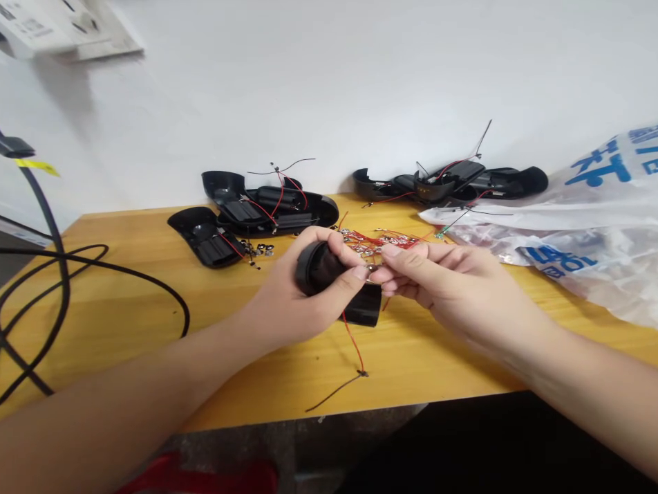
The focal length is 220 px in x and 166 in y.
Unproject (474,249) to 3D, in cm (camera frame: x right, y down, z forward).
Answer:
(11.5, 0.3, 16.7)

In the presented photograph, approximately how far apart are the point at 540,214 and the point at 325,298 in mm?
302

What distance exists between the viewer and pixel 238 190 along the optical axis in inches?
14.79

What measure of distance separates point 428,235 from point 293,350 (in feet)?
0.862

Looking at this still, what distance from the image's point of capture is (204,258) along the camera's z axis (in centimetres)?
29.6

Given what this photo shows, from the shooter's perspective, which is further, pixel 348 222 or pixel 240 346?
pixel 348 222

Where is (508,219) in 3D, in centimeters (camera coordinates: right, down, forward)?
(23.7, -4.8, 27.5)

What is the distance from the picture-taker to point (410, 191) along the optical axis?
35.8 centimetres

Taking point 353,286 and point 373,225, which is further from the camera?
point 373,225

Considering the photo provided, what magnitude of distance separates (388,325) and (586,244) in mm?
262

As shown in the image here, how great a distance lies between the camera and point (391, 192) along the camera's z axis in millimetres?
375

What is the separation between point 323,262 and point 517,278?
0.879ft

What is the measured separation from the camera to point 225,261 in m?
0.294

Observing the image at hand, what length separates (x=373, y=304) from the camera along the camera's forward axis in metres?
0.241

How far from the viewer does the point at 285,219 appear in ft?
1.094

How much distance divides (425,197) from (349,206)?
12.6cm

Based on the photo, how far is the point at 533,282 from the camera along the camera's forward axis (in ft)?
0.841

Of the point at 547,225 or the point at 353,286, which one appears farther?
the point at 547,225

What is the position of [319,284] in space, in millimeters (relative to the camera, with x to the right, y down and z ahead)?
(-7, 36, 161)

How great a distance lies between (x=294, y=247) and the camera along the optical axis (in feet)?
0.560

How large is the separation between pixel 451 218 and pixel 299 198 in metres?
0.230
